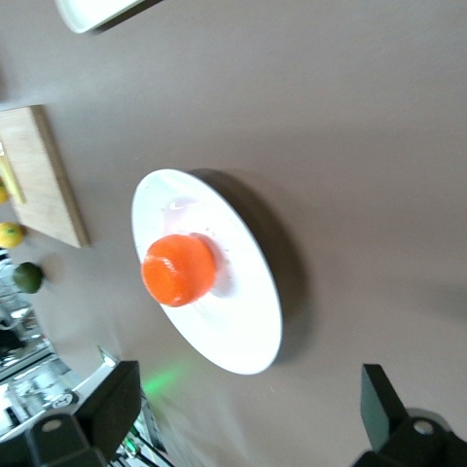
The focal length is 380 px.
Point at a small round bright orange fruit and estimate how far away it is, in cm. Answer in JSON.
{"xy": [177, 265], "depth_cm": 34.6}
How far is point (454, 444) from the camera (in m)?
0.10
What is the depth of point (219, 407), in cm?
53.0
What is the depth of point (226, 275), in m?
0.38
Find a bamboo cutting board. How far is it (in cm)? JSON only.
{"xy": [44, 201], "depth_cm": 67.8}
